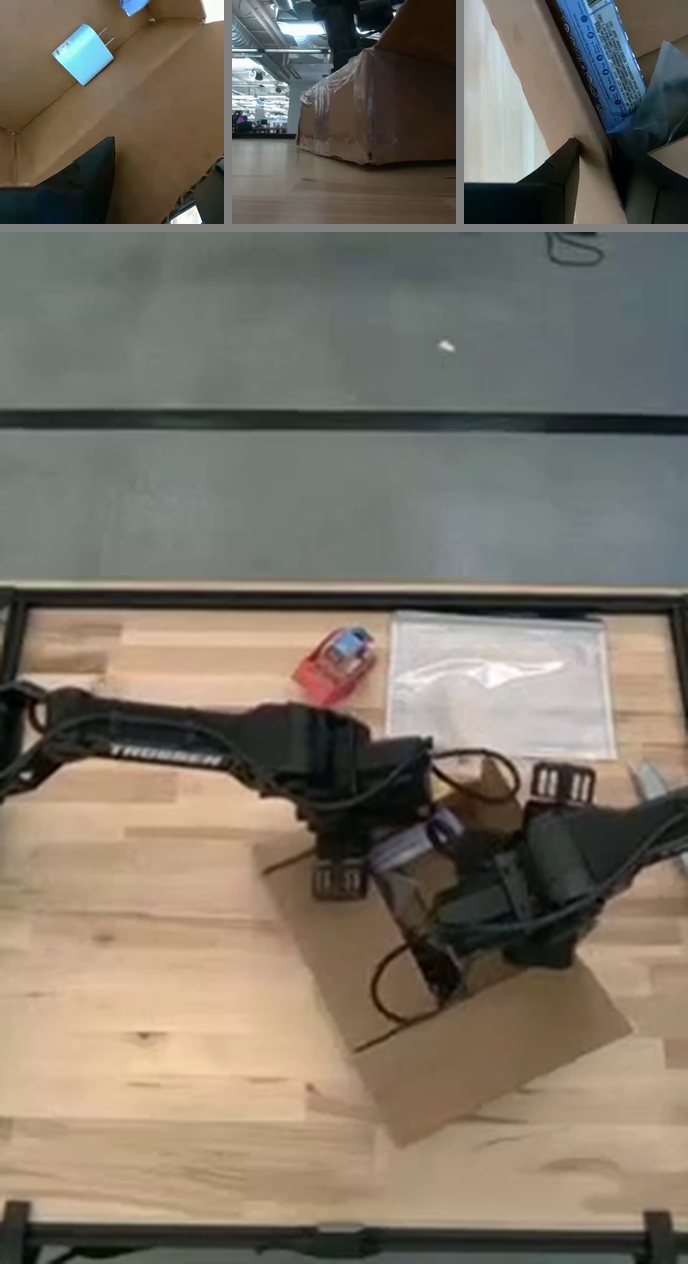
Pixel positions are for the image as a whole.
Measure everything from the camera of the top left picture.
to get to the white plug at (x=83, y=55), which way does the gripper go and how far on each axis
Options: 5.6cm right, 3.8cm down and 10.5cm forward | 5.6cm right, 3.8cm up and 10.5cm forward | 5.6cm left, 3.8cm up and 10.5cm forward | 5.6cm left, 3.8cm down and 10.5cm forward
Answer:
5.6cm left, 3.8cm up and 10.5cm forward
